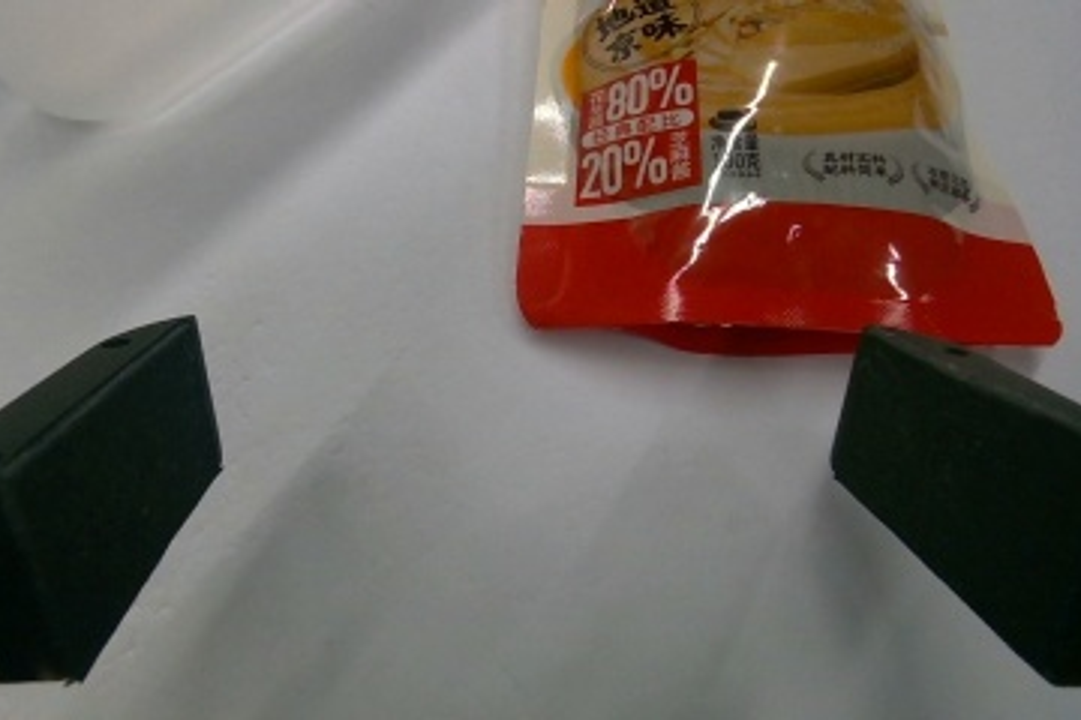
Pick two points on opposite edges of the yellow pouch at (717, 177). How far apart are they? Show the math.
Real size ≈ 8.7 cm
Edges: (526, 177), (989, 177)
Size in the image = 989 − 526 = 463 px
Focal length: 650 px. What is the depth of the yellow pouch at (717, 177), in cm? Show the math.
Depth = focal length × real size ÷ size in the image = 650 × 8.7 ÷ 463 = 12.2 cm
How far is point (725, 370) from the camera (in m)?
0.12
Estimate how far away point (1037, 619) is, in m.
0.06
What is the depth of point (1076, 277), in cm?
11.8
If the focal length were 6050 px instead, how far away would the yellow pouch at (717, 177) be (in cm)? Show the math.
Depth = focal length × real size ÷ size in the image = 6050 × 8.7 ÷ 463 = 113.7 cm
